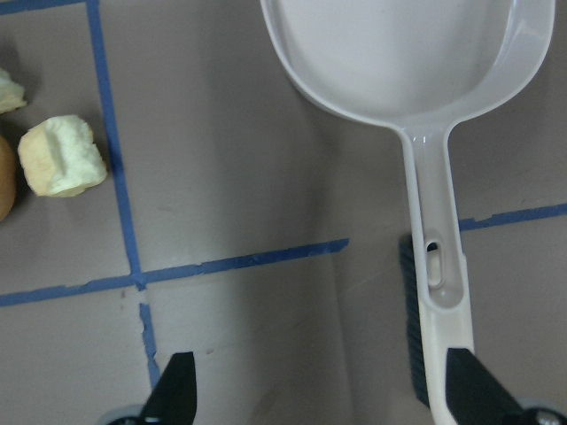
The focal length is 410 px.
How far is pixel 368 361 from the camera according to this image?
1.193ft

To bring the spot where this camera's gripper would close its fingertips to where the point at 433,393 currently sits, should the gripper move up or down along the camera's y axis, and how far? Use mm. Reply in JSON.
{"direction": "down", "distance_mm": 77}

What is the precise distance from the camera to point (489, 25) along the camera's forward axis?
34.6cm

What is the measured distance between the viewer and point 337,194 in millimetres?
354

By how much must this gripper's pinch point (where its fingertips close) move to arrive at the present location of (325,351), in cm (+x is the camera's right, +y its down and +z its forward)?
(2.3, 6.4, 20.2)

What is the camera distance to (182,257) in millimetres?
354

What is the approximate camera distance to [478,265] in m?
0.361

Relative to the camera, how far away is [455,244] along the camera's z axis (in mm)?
275

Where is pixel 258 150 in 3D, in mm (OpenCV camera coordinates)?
(-23, -54, 349)

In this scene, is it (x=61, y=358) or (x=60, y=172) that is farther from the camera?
(x=61, y=358)

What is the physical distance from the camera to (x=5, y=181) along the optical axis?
319 mm

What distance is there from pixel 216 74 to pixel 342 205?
15.3cm

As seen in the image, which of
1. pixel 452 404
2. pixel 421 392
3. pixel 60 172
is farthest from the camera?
pixel 421 392

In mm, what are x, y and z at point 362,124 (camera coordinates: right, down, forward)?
(65, -77, 350)

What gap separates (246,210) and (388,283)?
0.457 ft

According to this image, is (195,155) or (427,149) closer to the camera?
(427,149)

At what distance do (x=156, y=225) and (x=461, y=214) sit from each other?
264 millimetres

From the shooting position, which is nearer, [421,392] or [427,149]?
[427,149]

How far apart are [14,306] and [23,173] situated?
0.115 meters

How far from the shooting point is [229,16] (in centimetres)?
34.1

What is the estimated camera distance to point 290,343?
361 mm

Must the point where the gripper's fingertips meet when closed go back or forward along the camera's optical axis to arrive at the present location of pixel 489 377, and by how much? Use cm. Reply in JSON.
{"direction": "back", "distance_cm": 3.8}

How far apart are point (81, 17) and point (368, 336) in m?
0.364

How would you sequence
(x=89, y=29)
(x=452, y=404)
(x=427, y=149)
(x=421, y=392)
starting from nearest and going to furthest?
(x=452, y=404)
(x=427, y=149)
(x=89, y=29)
(x=421, y=392)

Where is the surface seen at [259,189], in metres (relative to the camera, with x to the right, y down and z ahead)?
(-0.023, -0.021, 0.352)

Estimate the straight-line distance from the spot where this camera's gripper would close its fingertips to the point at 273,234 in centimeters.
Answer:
20.0

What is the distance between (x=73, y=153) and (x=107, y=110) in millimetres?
52
